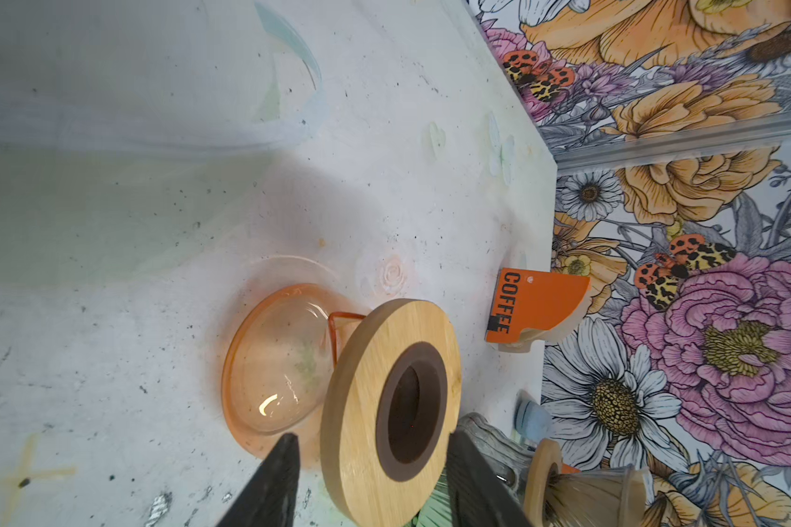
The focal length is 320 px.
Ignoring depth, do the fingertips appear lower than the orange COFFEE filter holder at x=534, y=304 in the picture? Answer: Yes.
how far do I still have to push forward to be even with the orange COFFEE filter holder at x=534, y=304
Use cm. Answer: 31.3 centimetres.
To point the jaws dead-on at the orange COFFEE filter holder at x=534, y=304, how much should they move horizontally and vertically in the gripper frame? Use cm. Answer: 22.7 centimetres right / 15.0 centimetres down.
